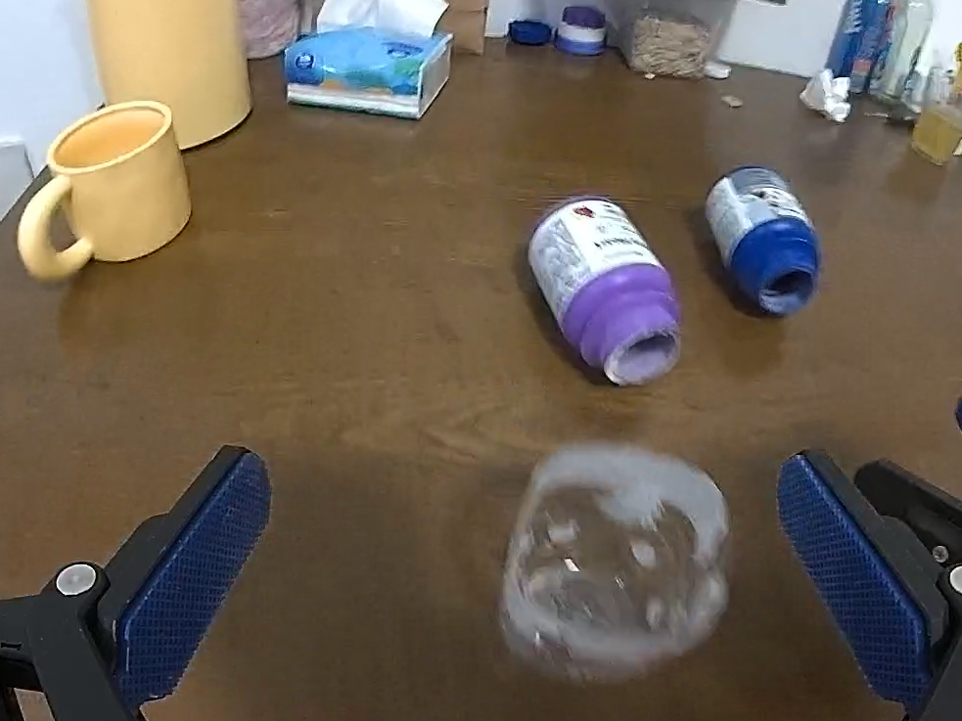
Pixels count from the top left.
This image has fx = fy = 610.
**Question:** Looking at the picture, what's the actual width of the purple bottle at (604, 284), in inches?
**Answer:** Best guess: 2.3 inches.

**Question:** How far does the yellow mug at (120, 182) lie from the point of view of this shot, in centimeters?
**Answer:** 31.0 centimeters from the camera.

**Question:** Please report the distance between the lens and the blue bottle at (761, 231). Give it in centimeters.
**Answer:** I'd estimate 34.8 centimeters.

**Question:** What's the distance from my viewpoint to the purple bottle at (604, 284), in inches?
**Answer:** Its depth is about 11.5 inches.

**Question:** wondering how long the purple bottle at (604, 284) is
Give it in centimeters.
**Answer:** 10.5 centimeters.

